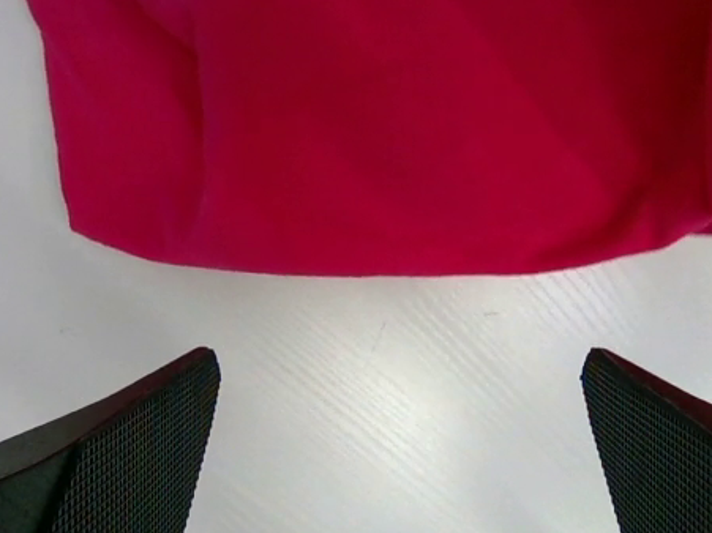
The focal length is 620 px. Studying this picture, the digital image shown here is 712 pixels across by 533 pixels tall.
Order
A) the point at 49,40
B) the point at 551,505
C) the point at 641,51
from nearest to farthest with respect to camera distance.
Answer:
1. the point at 641,51
2. the point at 49,40
3. the point at 551,505

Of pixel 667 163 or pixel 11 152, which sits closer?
pixel 667 163

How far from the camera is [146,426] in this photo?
0.11 m

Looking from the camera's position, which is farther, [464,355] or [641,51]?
[464,355]

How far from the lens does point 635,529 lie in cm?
11.4

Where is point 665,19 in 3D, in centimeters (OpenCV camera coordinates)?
(12.6, -10.1, 24.4)

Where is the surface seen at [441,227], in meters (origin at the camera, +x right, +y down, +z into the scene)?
(0.038, -0.017, 0.273)

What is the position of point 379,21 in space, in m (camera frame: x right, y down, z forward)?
(0.010, -0.099, 0.253)

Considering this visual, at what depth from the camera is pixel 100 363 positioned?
12.15 inches

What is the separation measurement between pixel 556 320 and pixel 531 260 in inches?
1.44

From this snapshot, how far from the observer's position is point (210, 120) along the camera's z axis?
26.6cm

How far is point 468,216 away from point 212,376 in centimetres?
15.3

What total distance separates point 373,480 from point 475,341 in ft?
0.30

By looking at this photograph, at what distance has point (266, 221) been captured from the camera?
27.6 cm

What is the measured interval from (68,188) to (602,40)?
0.781ft

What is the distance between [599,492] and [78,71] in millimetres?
321

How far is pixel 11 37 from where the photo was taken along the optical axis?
279mm

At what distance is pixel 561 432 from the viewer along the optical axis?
1.008ft

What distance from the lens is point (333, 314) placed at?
299 mm

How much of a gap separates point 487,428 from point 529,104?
0.16 meters

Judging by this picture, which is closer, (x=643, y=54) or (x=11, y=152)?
(x=643, y=54)

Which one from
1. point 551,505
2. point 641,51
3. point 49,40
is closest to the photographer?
point 641,51

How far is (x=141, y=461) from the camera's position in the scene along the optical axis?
11.0 cm
